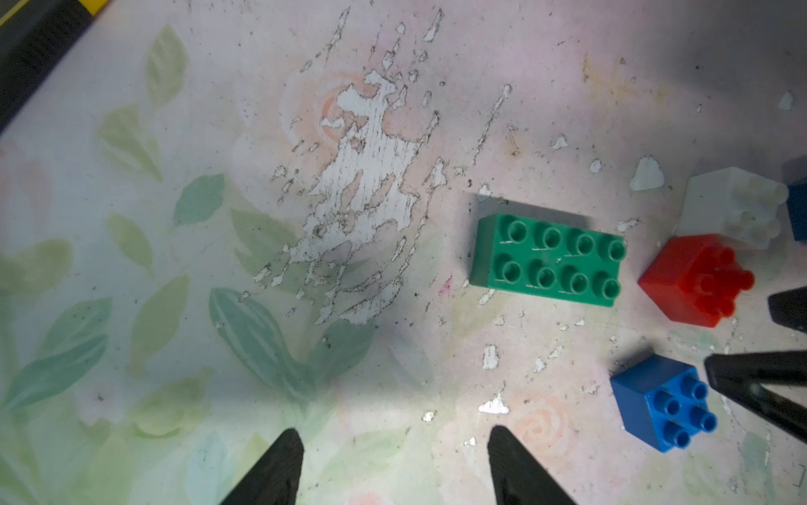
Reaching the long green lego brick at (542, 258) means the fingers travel 6.5 centimeters right, 3.6 centimeters up and 5.2 centimeters forward.
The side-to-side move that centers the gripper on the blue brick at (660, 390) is 12.9 centimeters right.
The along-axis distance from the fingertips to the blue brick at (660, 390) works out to 3.6 centimeters.
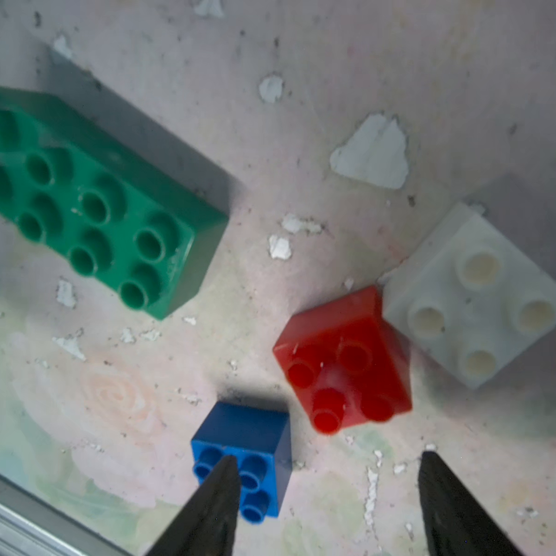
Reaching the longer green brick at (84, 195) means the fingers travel 6.2 centimeters left, 7.1 centimeters up and 1.9 centimeters forward.
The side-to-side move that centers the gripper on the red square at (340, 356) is 0.5 centimeters right.
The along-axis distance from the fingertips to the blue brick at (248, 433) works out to 1.9 centimeters.
